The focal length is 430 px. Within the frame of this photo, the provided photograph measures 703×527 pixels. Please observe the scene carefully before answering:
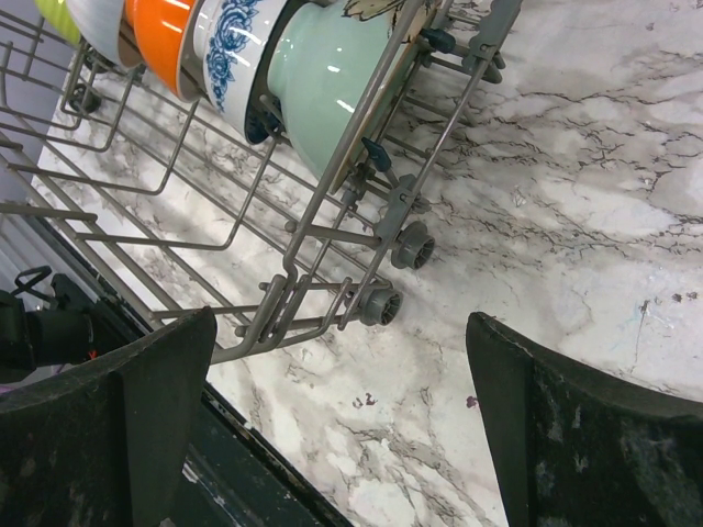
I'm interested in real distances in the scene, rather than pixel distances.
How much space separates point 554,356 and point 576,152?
216mm

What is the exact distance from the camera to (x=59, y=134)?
0.575 metres

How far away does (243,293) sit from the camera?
1.317ft

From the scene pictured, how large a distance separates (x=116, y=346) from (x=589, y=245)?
1.587ft

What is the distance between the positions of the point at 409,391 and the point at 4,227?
2.207ft

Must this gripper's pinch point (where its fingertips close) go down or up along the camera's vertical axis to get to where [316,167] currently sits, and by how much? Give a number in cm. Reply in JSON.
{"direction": "up", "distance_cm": 7.3}

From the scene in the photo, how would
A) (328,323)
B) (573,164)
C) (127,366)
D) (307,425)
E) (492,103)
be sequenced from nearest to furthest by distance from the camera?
(127,366)
(328,323)
(573,164)
(492,103)
(307,425)

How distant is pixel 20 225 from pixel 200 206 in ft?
1.249

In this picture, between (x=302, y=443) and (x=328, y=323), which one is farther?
(x=302, y=443)

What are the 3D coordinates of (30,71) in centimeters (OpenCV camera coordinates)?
(-43.2, -25.9, 56.6)

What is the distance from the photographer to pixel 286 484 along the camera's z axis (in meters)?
0.373

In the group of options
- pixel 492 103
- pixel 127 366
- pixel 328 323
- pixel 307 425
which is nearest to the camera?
pixel 127 366

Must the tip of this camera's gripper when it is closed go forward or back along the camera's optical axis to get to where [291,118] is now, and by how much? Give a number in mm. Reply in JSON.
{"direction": "forward", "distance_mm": 82}

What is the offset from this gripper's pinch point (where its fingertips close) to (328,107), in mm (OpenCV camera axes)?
(-7, -98, 62)

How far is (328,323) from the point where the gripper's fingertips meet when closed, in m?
0.097

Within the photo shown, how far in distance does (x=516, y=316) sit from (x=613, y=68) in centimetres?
16.6

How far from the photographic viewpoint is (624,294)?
0.836ft

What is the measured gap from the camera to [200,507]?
0.413m

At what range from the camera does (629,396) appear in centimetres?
7.5

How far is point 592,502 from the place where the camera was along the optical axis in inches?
2.79

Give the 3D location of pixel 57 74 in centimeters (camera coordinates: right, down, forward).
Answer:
(-41.7, -27.0, 59.6)

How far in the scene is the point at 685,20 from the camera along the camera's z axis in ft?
0.810

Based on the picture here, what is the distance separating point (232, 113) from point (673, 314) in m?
0.286

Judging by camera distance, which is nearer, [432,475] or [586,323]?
[586,323]

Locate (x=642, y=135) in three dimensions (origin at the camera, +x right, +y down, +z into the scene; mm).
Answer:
(172, -78, 254)

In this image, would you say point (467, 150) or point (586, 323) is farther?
point (467, 150)

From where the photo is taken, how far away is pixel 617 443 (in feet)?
0.206
